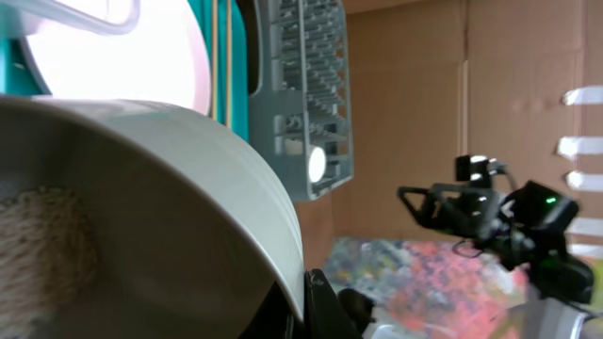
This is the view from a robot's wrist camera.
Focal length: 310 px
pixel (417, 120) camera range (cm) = 102
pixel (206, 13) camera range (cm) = 38
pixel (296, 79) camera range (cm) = 46
